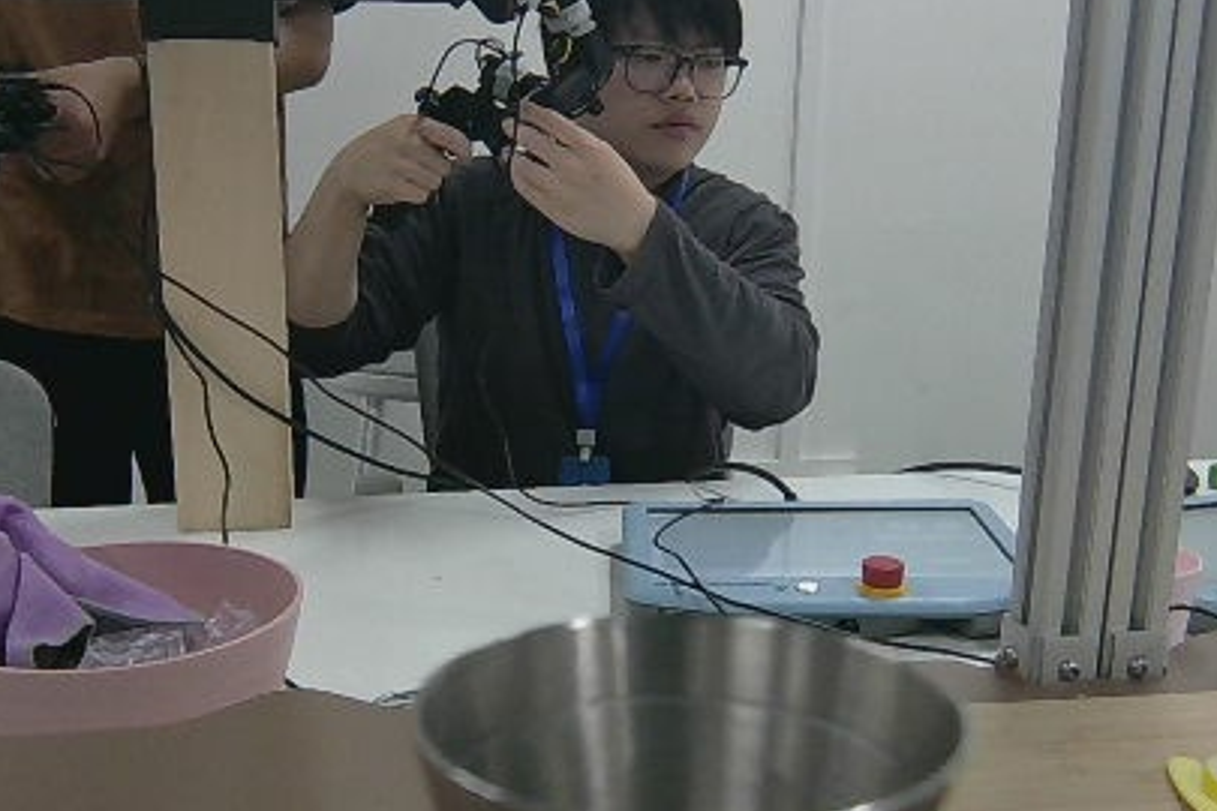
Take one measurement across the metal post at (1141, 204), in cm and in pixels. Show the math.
Real size ≈ 6.8 cm
Edge pixels: (1051, 195), (1216, 212)
Apparent size = sqrt((1216 - 1051)^2 + (212 - 195)^2) = 166 px
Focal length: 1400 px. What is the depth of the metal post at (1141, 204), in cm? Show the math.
Distance from the camera = focal length * real size / apparent size = 1400 * 6.8 / 166 = 57.3 cm
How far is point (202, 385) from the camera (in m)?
1.127
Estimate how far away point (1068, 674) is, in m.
0.608
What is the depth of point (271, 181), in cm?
111.7
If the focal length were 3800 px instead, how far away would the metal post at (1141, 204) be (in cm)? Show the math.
Distance from the camera = focal length * real size / apparent size = 3800 * 6.8 / 166 = 155.7 cm
